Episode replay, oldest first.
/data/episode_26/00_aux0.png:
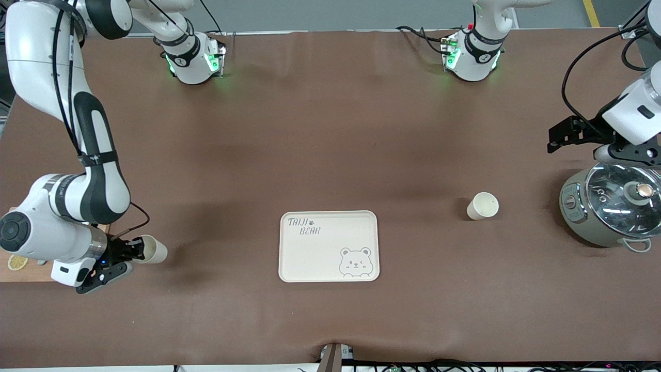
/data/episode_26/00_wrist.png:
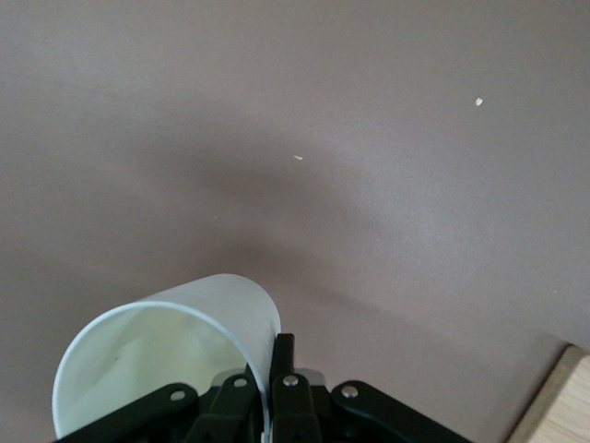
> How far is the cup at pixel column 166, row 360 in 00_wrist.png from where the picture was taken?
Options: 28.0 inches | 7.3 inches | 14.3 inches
7.3 inches
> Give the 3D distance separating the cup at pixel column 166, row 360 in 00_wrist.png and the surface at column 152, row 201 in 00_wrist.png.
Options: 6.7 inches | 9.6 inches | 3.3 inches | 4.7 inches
4.7 inches
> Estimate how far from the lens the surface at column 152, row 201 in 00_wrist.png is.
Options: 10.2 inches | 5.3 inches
10.2 inches
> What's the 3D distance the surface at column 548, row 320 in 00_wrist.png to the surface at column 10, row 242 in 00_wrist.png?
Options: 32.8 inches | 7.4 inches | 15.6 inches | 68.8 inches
15.6 inches
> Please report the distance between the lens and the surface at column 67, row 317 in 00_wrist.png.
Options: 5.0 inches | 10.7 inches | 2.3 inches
10.7 inches
